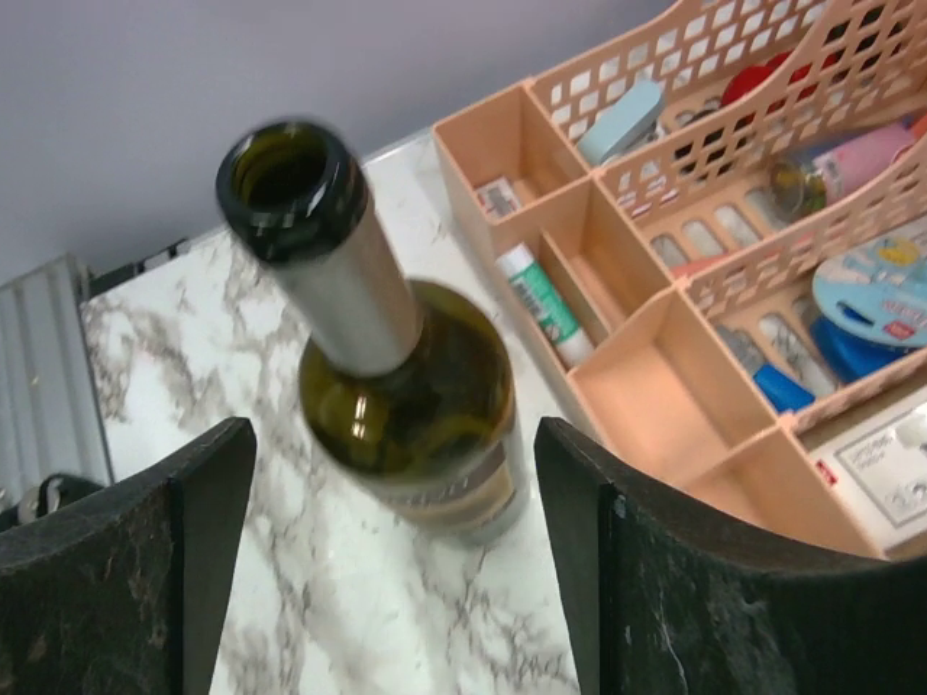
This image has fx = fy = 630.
**Along the gripper's axis, how far is the bottle at <410, 393> ahead of the jaws? Round it.**
0.03 meters

